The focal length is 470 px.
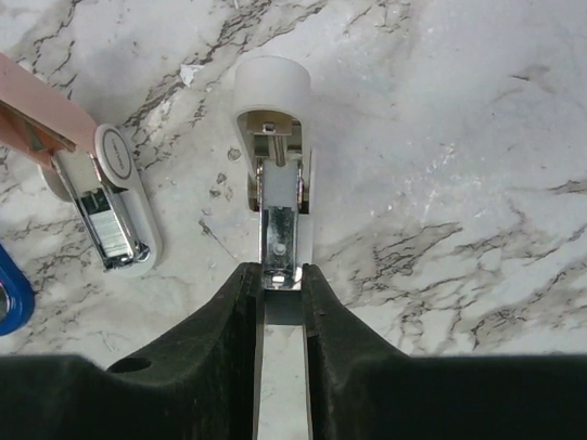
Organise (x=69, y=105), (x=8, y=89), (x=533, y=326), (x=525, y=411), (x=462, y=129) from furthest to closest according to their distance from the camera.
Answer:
(x=533, y=326) > (x=462, y=129) > (x=69, y=105) > (x=8, y=89) > (x=525, y=411)

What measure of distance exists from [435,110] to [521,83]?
0.035m

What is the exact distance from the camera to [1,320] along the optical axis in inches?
8.61

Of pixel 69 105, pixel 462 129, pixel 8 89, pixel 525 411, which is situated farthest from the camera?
pixel 462 129

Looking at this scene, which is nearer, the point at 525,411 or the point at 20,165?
the point at 525,411

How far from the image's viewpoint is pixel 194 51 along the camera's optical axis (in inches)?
7.43

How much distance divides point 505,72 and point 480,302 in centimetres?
10.0

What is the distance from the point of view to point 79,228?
0.697 ft

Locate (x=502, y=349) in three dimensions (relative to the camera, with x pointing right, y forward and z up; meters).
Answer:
(0.097, 0.217, -0.060)

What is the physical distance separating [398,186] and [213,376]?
14.7 cm

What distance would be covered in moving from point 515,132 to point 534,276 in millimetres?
65

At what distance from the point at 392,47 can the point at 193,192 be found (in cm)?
10.2

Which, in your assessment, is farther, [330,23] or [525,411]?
[330,23]

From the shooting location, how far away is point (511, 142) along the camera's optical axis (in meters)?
0.191

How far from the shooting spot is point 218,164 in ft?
0.659

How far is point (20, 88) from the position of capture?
142 mm

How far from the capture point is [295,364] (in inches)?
8.85

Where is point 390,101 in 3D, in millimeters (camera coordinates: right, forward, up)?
(39, 190, 48)

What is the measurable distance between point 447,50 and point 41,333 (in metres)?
0.224

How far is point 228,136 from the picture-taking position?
0.197 metres

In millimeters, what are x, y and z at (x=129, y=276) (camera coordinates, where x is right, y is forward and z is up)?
(-75, 216, -26)

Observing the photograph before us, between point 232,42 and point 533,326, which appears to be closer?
point 232,42

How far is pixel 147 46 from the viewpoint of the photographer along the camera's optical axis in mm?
189
